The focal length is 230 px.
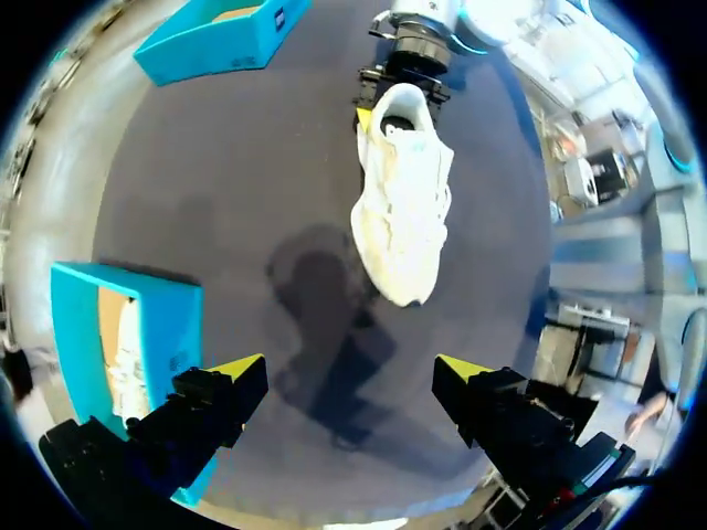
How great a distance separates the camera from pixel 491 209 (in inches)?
13.79

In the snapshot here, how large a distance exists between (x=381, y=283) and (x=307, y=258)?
0.106 meters

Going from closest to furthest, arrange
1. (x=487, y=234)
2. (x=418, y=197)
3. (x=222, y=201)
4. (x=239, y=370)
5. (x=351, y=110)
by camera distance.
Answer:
1. (x=239, y=370)
2. (x=418, y=197)
3. (x=222, y=201)
4. (x=351, y=110)
5. (x=487, y=234)

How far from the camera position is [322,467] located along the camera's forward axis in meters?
0.314

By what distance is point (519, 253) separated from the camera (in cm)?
35.9

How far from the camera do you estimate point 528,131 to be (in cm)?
37.3

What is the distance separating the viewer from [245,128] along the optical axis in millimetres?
299

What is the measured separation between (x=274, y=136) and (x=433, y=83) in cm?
25.1

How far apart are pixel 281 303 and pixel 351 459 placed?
31.4cm

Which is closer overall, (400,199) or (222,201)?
(400,199)

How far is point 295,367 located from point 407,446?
0.863 feet

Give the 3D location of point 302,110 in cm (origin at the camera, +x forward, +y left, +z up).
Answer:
(31.0, 8.0, 26.0)

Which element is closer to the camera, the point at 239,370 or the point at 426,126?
the point at 239,370

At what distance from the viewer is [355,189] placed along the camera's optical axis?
32.1cm

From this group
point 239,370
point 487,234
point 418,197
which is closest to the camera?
point 239,370

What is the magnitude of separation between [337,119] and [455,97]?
262mm

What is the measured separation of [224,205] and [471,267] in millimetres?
392

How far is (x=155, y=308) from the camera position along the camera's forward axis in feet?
0.592

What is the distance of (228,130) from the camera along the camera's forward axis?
29.5 centimetres

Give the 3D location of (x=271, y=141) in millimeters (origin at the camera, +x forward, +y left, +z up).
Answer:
(305, 123, 197)

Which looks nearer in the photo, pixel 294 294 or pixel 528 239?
pixel 294 294

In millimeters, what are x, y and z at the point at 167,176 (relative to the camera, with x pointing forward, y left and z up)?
(281, 313, 161)

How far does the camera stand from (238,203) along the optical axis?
0.300m
